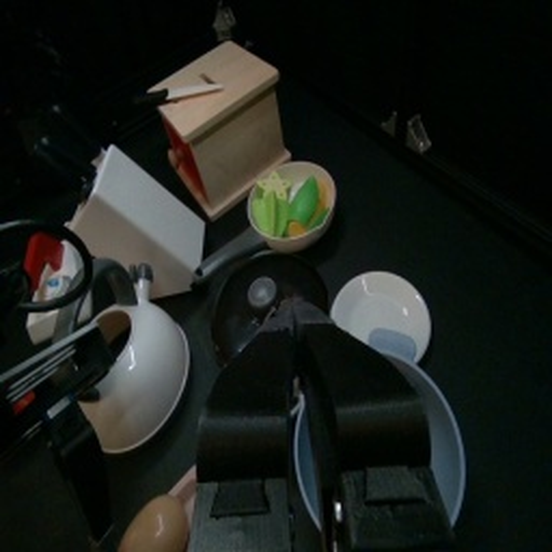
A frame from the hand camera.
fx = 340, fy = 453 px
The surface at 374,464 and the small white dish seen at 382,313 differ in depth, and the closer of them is the surface at 374,464.
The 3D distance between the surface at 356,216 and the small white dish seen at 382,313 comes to 0.13 m.
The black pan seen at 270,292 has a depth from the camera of 0.35 m.
